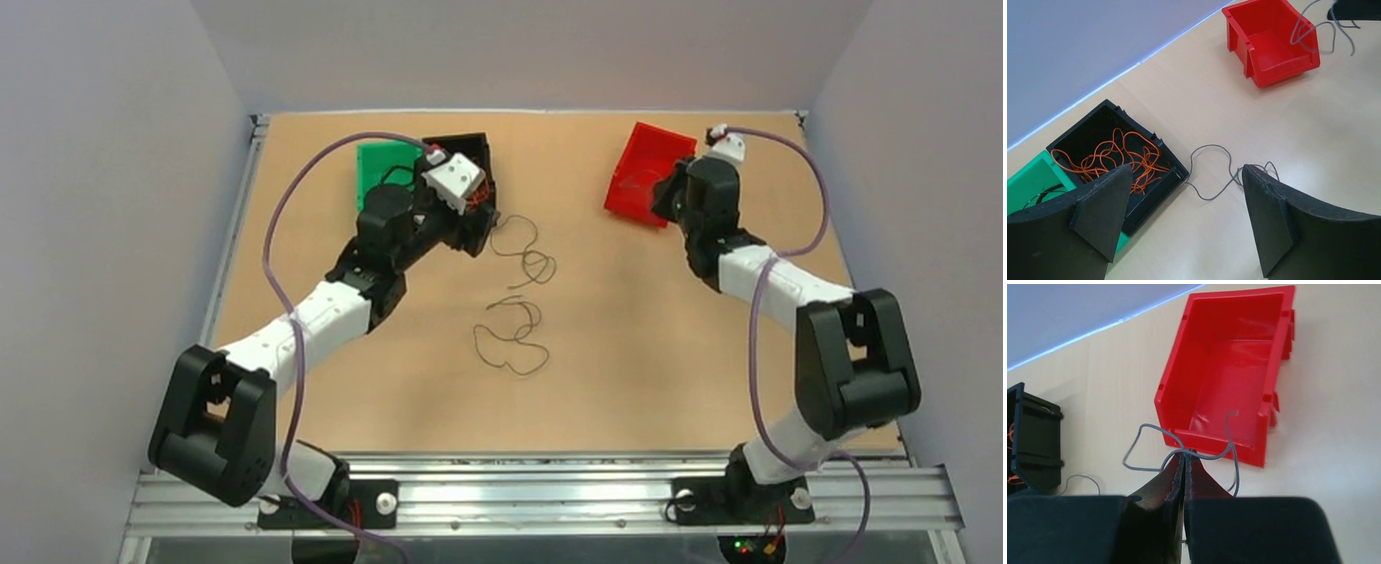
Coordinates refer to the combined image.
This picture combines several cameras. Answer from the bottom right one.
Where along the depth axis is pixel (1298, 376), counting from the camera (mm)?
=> 275 mm.
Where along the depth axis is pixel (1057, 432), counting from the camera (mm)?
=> 393 mm.
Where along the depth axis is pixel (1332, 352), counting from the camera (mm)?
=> 269 mm.
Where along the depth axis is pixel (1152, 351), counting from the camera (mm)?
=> 376 mm.
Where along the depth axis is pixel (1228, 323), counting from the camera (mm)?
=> 290 mm.
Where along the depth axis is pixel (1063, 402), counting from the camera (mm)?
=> 421 mm.
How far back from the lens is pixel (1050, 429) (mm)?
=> 379 mm.
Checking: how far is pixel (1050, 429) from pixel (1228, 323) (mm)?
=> 324 mm.
